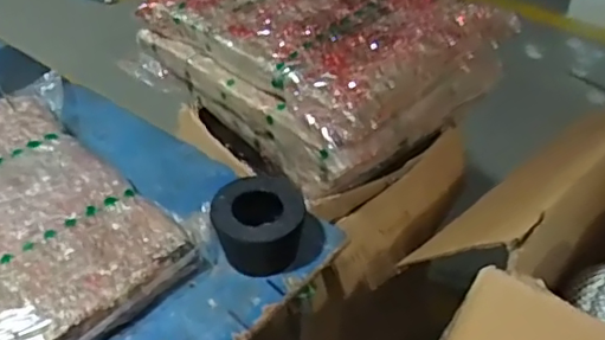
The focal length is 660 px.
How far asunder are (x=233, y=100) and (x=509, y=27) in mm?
471

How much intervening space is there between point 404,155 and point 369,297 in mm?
353

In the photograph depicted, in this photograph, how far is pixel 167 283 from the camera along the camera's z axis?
0.801 m

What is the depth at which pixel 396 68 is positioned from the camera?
0.990 metres

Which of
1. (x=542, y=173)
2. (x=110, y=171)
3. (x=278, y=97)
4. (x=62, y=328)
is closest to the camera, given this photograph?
(x=62, y=328)

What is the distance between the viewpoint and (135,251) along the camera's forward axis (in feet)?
2.608

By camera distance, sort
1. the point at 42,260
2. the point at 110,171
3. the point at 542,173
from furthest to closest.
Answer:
the point at 542,173 > the point at 110,171 > the point at 42,260

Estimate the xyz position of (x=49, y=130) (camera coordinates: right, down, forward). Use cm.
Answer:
(-40.0, -6.2, 101.0)

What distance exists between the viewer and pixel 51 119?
1.033 m

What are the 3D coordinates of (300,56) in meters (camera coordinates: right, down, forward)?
(-0.005, -0.175, 1.018)

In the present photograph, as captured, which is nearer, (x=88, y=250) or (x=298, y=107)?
(x=88, y=250)

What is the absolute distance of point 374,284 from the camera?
1.126m

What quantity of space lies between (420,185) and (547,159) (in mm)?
391

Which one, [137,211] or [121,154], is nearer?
[137,211]

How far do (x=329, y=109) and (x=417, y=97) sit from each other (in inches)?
5.41

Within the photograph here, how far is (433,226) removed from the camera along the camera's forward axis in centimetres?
120.8

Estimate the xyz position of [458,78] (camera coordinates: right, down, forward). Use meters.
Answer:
(0.245, -0.144, 1.069)

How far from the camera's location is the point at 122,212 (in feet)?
2.821

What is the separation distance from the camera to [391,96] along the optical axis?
95.1 cm

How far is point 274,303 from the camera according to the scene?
31.66 inches

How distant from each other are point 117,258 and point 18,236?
147 mm

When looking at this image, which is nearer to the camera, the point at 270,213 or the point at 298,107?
the point at 270,213

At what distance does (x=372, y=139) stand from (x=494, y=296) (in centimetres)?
26.9
